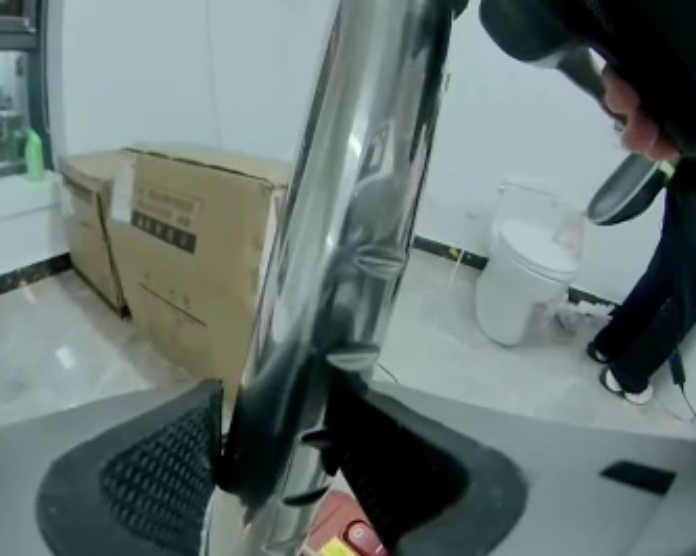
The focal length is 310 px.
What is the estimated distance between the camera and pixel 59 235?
3.304 feet

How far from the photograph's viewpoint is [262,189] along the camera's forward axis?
529 mm

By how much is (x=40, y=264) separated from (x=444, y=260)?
219.3 cm

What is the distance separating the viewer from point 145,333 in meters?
0.912

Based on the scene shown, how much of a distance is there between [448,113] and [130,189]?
1693mm

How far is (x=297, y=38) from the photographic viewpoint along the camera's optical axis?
174.6cm

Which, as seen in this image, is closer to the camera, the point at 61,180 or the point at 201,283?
the point at 201,283

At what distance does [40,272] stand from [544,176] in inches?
101.91

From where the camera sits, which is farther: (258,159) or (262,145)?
(262,145)

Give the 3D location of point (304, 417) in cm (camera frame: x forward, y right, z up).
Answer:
(9.4, -1.2, -4.3)

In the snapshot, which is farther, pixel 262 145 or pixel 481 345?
pixel 262 145

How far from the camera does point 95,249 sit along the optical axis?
0.869 metres

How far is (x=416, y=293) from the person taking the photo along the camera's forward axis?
1626 mm

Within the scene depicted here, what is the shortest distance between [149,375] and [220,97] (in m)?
1.497

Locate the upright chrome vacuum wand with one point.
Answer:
(360, 157)

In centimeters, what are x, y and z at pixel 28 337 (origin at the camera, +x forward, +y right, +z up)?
(76.3, -107.9, -26.0)

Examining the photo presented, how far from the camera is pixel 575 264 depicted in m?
1.178

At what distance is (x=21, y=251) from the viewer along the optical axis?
34.49 inches
